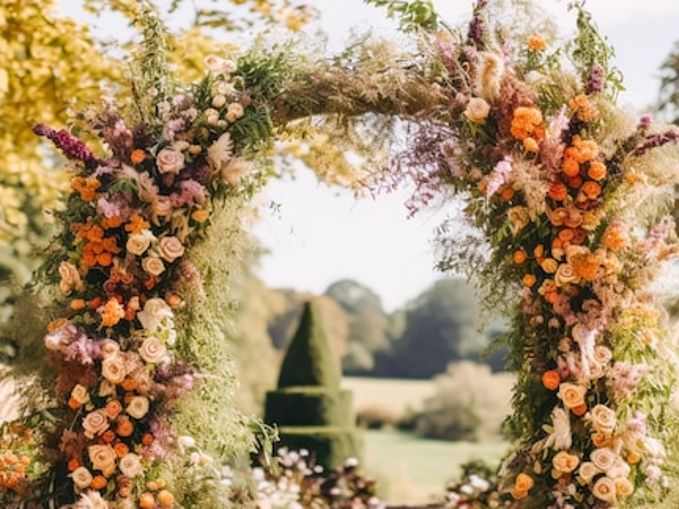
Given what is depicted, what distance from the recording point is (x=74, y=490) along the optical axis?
5404mm

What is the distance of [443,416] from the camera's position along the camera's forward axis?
91.5ft

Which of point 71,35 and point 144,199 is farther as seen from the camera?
point 71,35

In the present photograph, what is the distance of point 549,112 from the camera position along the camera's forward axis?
5.42 metres

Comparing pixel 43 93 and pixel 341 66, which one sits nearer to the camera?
pixel 341 66

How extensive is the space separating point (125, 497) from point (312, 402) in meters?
8.65

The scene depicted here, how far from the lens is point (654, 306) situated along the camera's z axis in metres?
5.54

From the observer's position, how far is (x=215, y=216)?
19.0 feet

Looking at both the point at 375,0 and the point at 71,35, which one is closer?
the point at 375,0

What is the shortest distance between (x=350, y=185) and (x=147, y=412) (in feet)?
6.13

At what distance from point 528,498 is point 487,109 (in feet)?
6.71

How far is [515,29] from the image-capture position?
556 cm

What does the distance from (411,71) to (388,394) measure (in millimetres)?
37434

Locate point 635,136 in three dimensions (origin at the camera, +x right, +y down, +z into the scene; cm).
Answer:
(155, -62, 527)

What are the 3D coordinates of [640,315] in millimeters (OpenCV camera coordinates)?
(1582, 323, 5279)

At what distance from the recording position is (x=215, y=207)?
228 inches

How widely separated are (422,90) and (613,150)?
1073mm

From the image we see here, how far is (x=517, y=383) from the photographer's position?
547cm

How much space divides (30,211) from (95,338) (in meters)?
9.59

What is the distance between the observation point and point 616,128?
17.4ft

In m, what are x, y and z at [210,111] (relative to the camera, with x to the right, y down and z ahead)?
(-0.72, -0.80, 5.60)
